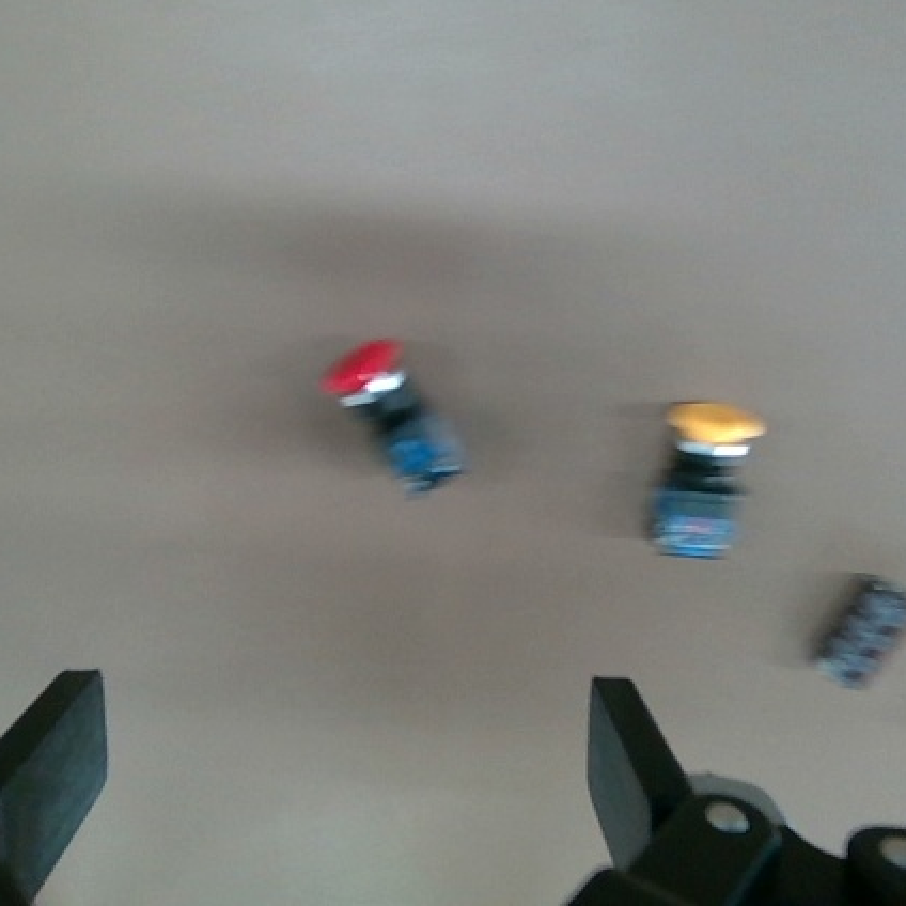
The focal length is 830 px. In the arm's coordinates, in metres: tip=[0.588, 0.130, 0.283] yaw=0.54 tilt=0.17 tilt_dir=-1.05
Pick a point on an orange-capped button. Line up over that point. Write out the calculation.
Orange-capped button: pixel (704, 477)
Going straight down, the gripper lands at: (382, 374)
Gap right in the image ≈ 0.168 m
Gap up in the image ≈ -0.062 m
Image right, in the arm's axes = (cos(yaw), sin(yaw)) = (cos(0.54), sin(0.54)) = (0.858, 0.514)
Image up, in the arm's axes = (-sin(yaw), cos(yaw)) = (-0.514, 0.858)
Move = gap right * image right + gap up * image up = 0.168 * (0.858, 0.514) + (-0.062) * (-0.514, 0.858) = (0.176, 0.033) m
Goal = tip + move = (0.588, 0.130) + (0.176, 0.033) = (0.764, 0.163) m
Length of the move = sqrt(0.176^2 + 0.033^2) = 0.179 m
Lined up to begin with (within 0.02 m)? 0.179 >= 0.02, so no
